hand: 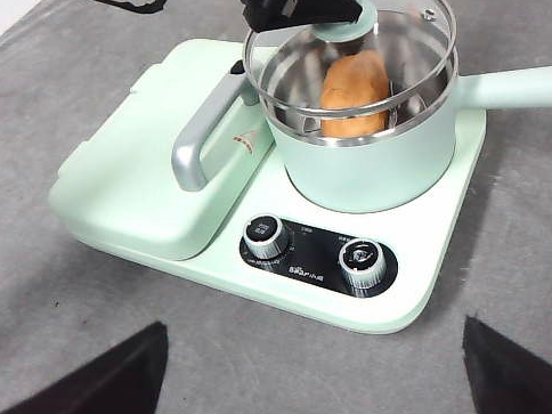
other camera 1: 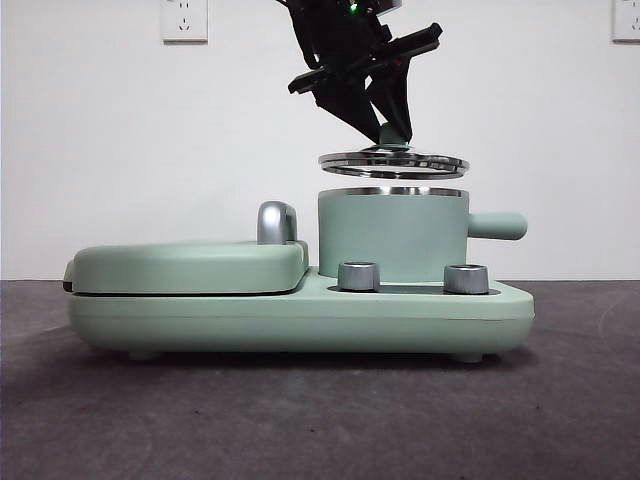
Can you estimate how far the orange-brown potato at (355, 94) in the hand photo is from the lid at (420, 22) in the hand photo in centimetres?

8.3 cm

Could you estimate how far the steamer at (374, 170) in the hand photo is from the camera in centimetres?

37.9 cm

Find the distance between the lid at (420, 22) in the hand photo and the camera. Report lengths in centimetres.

40.6 cm

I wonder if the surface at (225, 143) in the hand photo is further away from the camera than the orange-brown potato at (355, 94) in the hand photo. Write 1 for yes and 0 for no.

1

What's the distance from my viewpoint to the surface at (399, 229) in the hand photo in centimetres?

40.3 cm

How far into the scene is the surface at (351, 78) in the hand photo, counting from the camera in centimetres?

39.6 cm

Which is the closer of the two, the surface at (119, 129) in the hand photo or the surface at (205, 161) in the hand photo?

The surface at (205, 161) in the hand photo

